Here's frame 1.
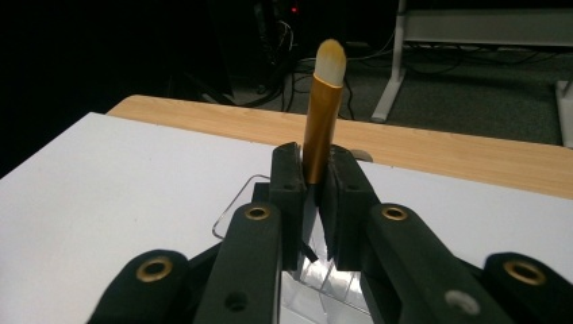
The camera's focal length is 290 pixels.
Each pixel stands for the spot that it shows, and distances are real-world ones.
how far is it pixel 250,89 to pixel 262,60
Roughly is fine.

19 centimeters

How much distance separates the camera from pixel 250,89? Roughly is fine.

170 centimeters

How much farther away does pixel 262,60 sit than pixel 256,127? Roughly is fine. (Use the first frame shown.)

112 centimeters

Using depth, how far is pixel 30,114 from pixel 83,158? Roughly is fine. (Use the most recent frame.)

79 centimeters

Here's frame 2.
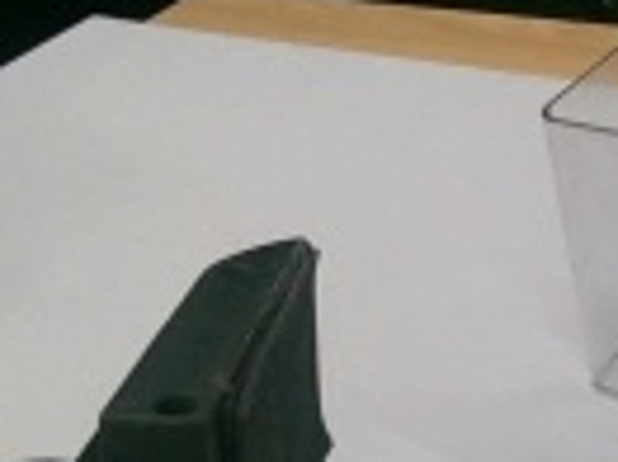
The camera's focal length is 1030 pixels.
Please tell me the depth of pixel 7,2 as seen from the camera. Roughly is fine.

143 centimeters

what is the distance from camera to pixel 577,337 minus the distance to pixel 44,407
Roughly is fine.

-6 centimeters

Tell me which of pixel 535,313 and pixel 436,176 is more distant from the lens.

pixel 436,176

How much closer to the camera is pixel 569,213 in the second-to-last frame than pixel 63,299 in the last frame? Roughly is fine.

19 centimeters

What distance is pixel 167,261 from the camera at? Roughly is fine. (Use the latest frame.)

46 centimeters

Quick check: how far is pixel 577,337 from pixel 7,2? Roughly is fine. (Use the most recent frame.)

123 centimeters

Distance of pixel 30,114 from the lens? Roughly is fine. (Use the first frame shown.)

103 centimeters

